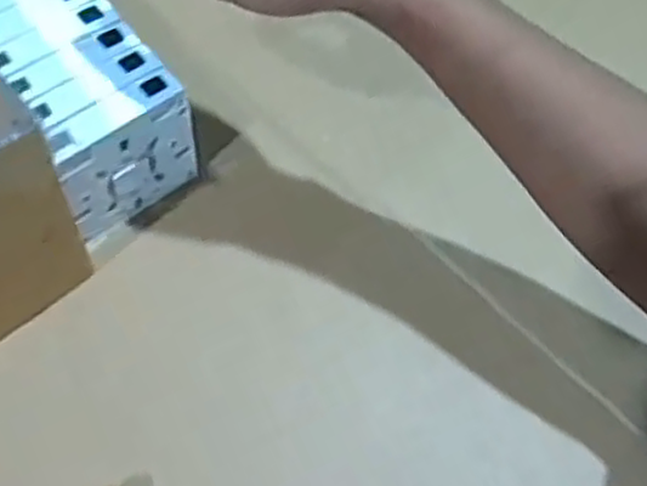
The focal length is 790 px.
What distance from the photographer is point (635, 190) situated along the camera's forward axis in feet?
1.15

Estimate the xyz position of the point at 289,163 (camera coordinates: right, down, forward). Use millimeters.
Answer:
(-23, -53, 529)

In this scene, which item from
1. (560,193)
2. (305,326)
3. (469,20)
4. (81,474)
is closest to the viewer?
(469,20)

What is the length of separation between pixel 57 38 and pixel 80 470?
24.0 centimetres

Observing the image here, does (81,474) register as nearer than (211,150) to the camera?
Yes

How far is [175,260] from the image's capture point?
1.570ft

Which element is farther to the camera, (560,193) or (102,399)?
(102,399)

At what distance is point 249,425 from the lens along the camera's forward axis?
1.536 feet

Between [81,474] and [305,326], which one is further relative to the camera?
[305,326]

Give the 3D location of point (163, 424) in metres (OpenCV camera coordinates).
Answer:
(-0.093, 0.105, 0.460)

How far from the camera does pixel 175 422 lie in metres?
0.46

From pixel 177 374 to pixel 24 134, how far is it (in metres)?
0.19

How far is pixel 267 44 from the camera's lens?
1.857 ft

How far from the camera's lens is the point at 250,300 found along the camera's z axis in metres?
0.48

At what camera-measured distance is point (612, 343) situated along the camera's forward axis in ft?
1.56

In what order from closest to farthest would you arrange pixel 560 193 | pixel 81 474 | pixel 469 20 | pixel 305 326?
pixel 469 20 → pixel 560 193 → pixel 81 474 → pixel 305 326

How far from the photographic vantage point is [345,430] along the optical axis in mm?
466

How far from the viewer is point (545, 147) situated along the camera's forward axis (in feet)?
1.19

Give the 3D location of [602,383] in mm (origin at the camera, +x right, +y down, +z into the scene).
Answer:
(162, 82, 464)

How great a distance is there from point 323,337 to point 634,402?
18.3cm

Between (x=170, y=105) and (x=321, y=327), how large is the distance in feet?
0.51

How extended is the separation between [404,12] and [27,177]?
184 mm

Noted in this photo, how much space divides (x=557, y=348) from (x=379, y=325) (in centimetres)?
10.6
